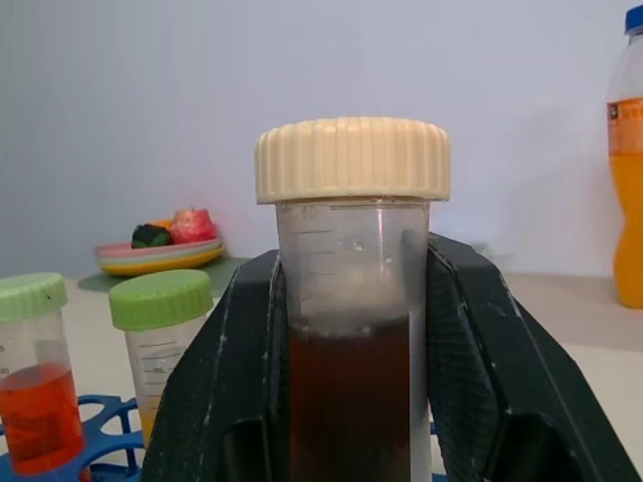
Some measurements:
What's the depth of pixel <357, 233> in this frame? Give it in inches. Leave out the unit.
3.2
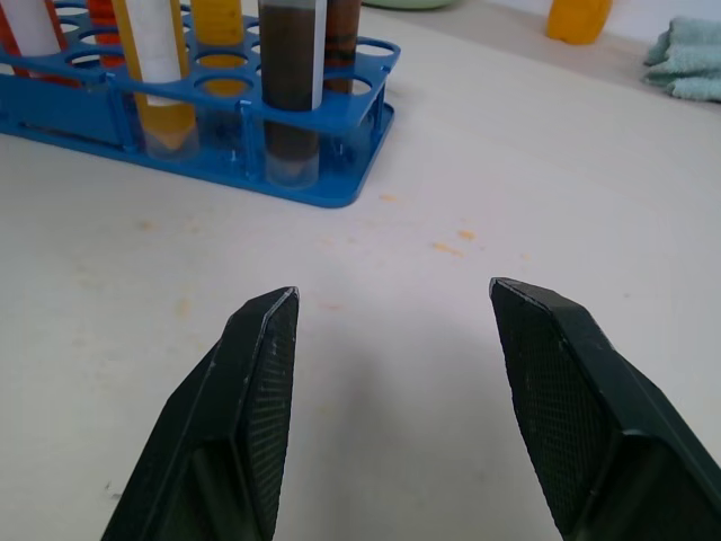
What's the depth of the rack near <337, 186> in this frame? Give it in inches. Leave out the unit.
9.3
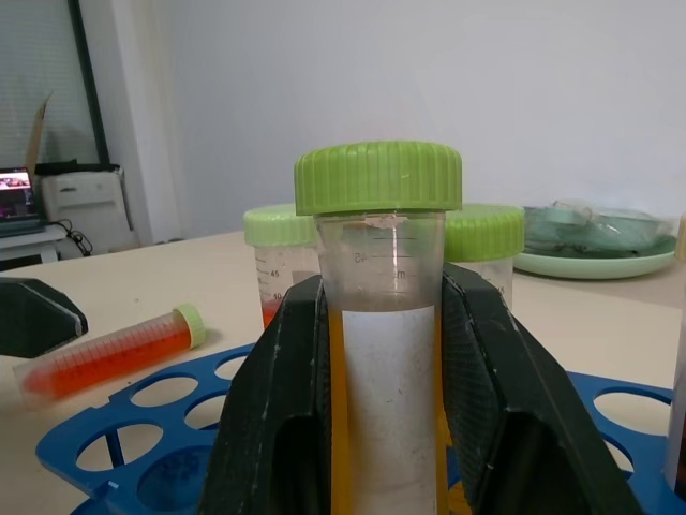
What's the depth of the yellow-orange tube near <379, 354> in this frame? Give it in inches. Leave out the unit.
3.2
